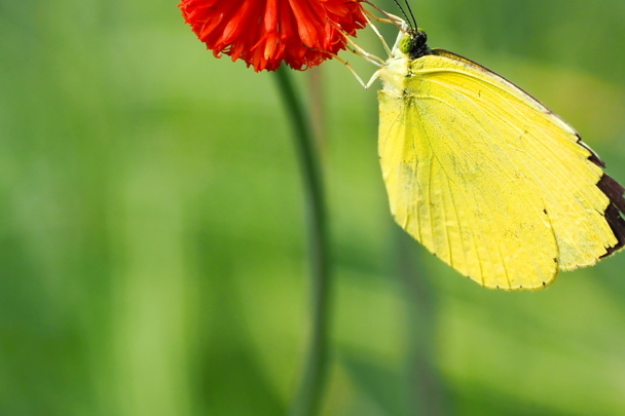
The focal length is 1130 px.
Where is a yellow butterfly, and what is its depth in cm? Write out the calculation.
Pixel: (490, 169)
Edges: (358, 49), (588, 264)
Span in the image = sqrt((588 - 358)^2 + (264 - 49)^2) = 315 px
Physical span ≈ 2.4 cm
Distance from the camera = focal length * physical span / span in the image = 1130 * 2.4 / 315 = 8.6 cm
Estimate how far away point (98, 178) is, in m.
0.122
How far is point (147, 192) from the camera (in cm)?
12.1
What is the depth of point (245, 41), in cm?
6.7
